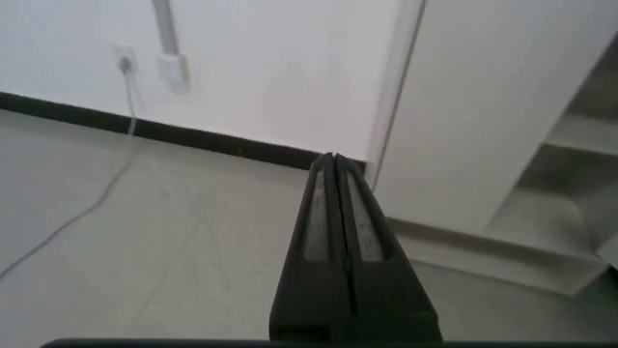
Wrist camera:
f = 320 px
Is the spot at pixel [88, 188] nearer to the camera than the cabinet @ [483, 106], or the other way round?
cabinet @ [483, 106]
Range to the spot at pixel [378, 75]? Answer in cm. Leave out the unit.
70.9
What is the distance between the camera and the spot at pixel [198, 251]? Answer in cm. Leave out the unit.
68.7
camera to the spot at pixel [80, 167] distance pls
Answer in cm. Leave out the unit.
84.8
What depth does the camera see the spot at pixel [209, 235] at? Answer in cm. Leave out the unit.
71.8
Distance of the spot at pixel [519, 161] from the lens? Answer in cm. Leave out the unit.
50.1
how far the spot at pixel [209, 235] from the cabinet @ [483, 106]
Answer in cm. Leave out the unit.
59.8
